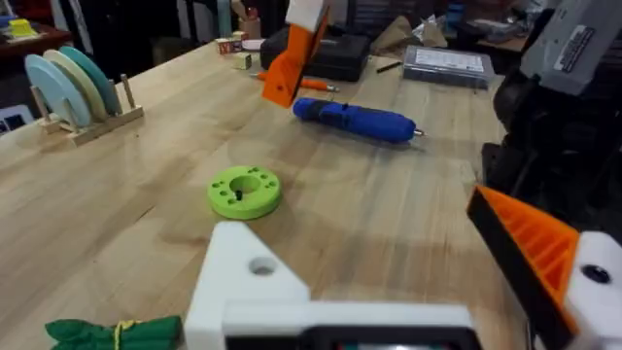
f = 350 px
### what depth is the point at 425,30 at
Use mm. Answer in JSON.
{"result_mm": 1743}

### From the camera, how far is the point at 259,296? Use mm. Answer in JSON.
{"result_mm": 125}

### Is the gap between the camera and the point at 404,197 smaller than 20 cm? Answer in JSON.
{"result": false}

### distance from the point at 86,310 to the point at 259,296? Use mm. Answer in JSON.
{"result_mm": 269}

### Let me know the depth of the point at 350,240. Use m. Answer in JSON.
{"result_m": 0.394}

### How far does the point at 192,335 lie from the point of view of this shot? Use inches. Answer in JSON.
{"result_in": 4.7}

